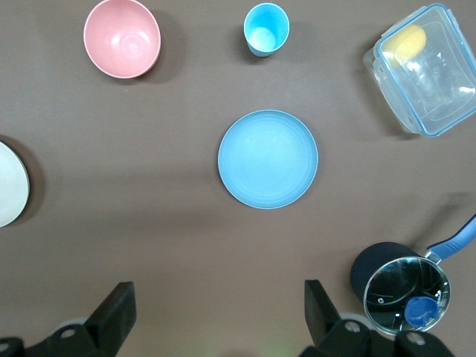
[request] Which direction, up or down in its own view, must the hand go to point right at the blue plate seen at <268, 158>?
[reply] Up from the camera's view.
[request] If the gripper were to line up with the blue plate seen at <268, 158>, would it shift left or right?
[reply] Looks like right.
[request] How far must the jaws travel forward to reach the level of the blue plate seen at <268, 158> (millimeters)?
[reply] Roughly 433 mm ahead of the tips.
